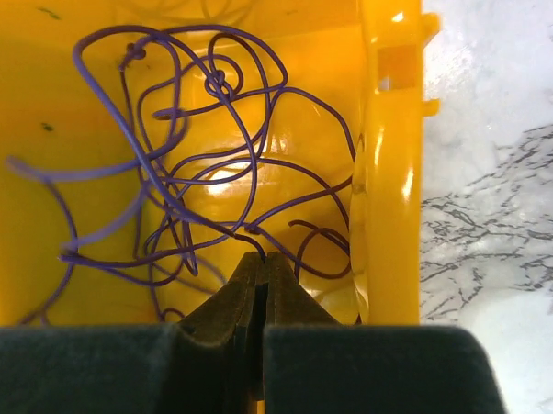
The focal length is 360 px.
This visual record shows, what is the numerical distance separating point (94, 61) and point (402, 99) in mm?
118

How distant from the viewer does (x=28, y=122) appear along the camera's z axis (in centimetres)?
10.9

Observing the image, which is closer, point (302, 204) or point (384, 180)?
point (384, 180)

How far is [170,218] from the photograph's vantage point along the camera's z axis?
157 mm

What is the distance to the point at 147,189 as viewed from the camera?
6.09 inches

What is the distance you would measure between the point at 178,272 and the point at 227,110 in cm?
7.6

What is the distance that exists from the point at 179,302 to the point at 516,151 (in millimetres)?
154

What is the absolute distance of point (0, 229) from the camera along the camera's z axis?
9.9 centimetres

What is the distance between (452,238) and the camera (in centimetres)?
14.1

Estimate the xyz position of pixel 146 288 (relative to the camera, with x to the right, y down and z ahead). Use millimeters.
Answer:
(-59, 37, 165)

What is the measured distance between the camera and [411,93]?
63 mm

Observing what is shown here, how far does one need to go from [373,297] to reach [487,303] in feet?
0.323

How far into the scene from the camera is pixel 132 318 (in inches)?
6.15

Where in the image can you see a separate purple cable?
(184, 170)

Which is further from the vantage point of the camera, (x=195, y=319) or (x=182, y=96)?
(x=182, y=96)

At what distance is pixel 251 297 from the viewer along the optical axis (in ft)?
0.305

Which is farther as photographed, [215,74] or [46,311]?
[215,74]

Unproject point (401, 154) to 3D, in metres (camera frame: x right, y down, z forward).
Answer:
(0.023, -0.010, 0.066)
